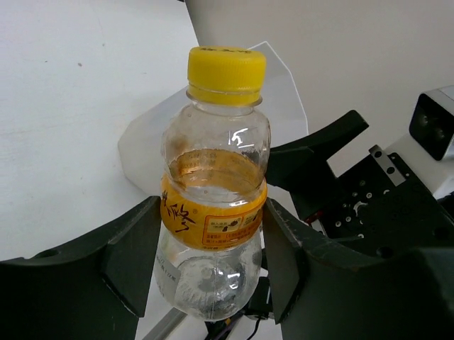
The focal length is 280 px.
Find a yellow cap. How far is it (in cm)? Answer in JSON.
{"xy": [225, 76], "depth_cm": 10.9}
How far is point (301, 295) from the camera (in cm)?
7.4
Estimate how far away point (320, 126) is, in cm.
75.5
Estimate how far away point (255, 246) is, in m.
0.16
